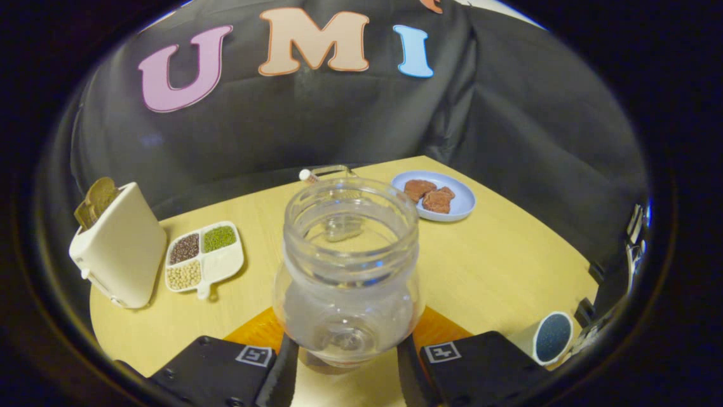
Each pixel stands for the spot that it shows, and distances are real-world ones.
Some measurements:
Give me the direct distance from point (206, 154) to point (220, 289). 42 centimetres
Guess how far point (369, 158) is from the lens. 73 centimetres
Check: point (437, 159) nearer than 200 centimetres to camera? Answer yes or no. yes
